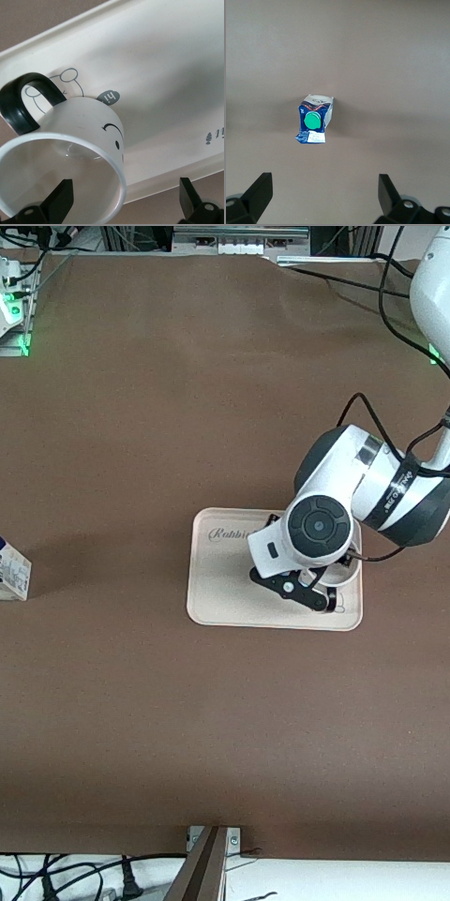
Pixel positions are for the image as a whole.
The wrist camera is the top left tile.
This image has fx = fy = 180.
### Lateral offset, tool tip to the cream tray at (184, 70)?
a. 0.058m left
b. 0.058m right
b

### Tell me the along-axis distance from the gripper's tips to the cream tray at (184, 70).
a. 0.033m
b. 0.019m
a

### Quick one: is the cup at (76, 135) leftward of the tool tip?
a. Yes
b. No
a

